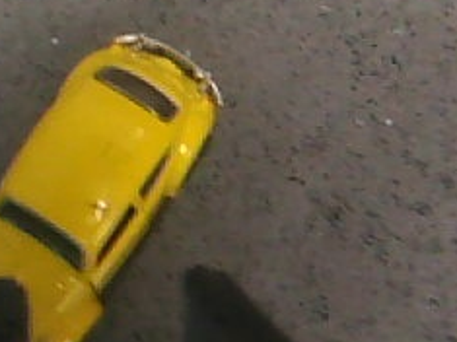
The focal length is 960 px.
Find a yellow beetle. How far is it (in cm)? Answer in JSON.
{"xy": [121, 136], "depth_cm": 26.2}
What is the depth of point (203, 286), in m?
0.111
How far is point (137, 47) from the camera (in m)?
0.302
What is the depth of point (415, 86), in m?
0.300
